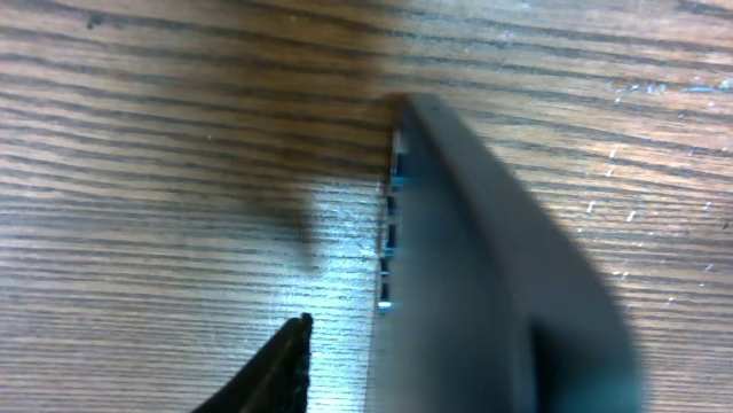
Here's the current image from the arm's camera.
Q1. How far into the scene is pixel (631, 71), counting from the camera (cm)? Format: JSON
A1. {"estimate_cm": 8.6}

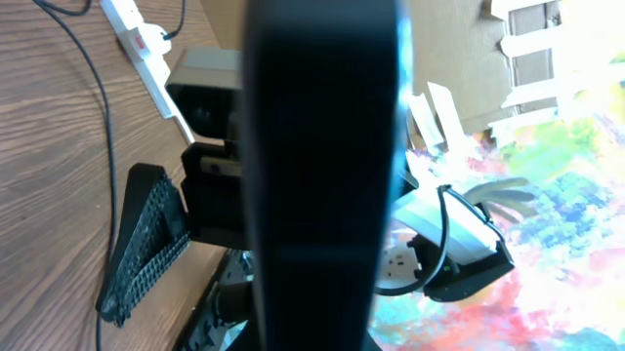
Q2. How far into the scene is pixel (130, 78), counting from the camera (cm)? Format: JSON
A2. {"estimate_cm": 51.7}

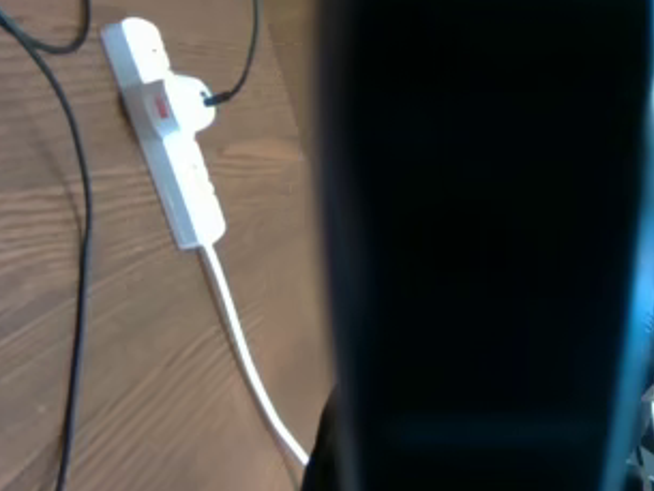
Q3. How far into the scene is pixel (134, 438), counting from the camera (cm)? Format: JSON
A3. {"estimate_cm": 56.4}

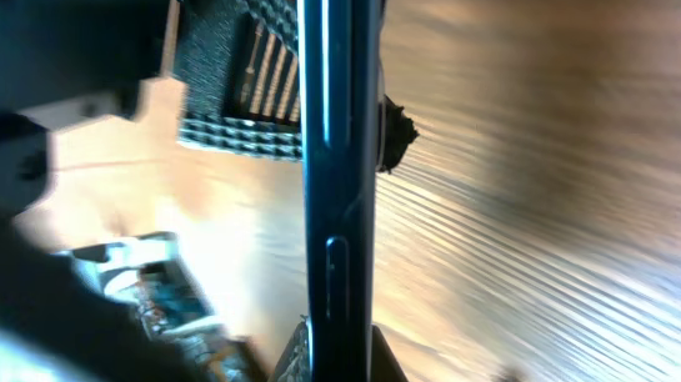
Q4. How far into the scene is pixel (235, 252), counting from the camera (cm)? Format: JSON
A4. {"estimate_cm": 45.2}

